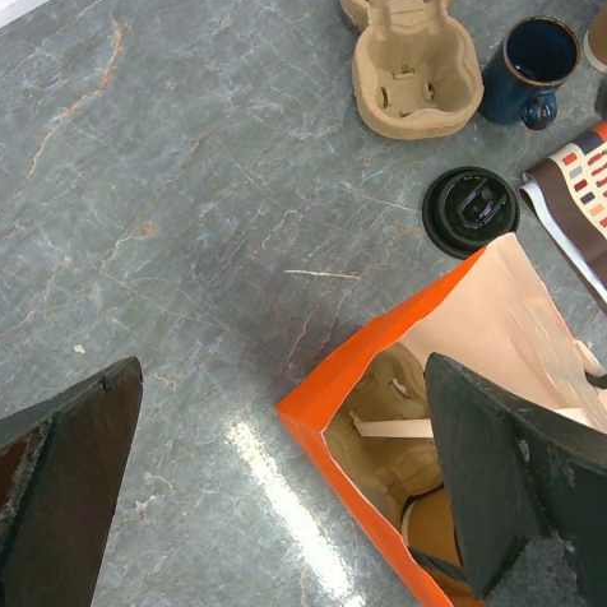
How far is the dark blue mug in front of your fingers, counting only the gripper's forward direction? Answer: Approx. 14.4 in.
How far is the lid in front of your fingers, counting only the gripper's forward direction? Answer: Approx. 10.9 in.
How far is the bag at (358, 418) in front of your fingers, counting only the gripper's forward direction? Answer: Approx. 4.7 in.
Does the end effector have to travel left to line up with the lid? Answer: No.
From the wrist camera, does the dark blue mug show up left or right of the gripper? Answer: Right.
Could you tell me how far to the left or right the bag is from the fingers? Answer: 2.5 in to the right.
